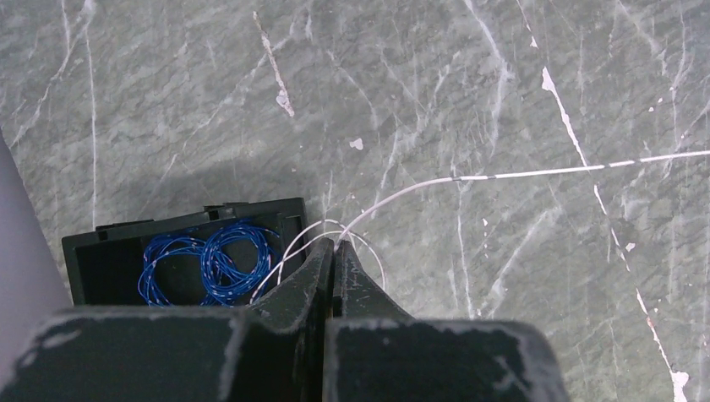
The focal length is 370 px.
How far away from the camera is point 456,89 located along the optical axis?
13.00 inches

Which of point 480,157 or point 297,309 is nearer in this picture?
point 297,309

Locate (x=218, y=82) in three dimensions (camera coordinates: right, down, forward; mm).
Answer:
(-130, -113, 344)

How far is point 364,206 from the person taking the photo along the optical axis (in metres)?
0.34

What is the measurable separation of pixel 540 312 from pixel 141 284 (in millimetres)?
368

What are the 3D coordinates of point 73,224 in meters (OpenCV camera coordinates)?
(-0.281, 0.023, 0.357)

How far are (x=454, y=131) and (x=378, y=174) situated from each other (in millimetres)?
79

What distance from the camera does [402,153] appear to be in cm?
33.5

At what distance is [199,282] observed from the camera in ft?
1.13

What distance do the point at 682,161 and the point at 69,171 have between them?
572 millimetres

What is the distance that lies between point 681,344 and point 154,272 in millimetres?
484

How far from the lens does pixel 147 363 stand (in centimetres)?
3.1

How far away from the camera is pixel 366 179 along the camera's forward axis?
337 mm

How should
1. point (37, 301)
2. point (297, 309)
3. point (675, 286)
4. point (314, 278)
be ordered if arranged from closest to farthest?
point (297, 309) → point (314, 278) → point (675, 286) → point (37, 301)

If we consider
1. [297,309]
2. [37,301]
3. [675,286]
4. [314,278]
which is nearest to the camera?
[297,309]

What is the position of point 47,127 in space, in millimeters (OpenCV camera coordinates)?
(-306, -74, 357)

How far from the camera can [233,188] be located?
34.6 cm

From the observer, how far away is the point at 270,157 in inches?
13.49

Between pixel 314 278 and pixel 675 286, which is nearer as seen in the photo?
pixel 314 278

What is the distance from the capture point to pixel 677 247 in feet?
1.05

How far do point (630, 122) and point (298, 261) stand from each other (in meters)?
0.32

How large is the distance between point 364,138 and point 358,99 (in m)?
0.04
